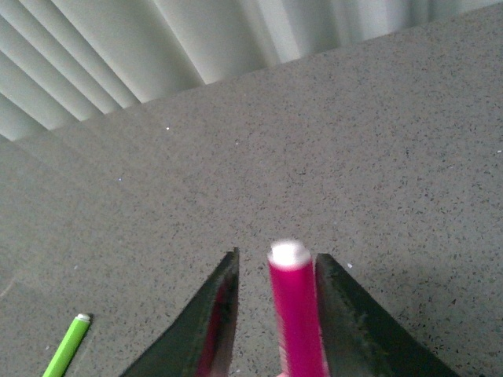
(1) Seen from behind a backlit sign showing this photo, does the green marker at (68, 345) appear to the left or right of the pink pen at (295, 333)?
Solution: Right.
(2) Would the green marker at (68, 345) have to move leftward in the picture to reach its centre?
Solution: No.
